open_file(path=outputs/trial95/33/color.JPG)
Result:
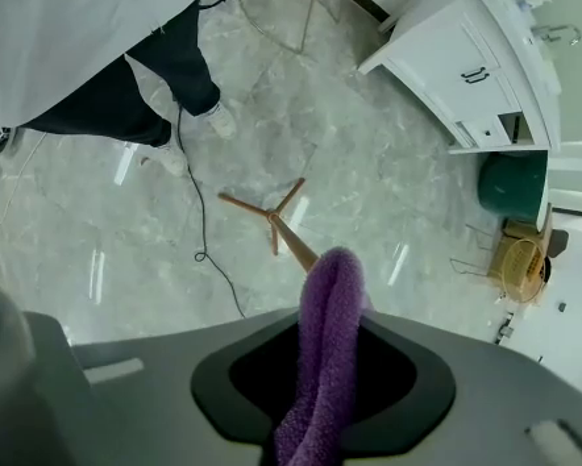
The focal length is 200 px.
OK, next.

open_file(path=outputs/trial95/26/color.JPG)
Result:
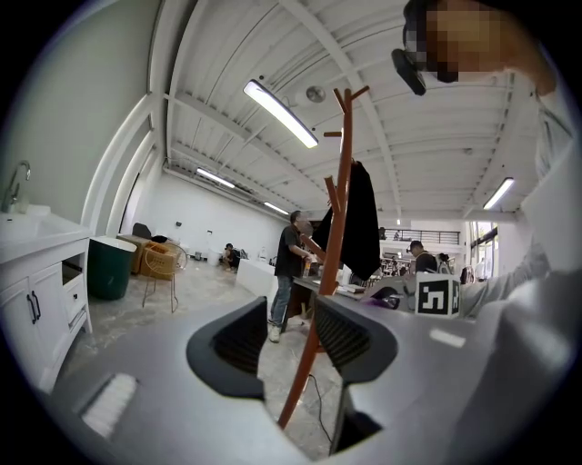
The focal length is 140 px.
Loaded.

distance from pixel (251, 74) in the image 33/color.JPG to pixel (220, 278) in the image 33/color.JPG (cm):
97
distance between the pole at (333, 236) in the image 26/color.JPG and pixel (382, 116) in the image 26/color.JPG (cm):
202
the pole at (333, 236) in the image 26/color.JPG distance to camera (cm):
30
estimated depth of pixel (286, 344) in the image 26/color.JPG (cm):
129
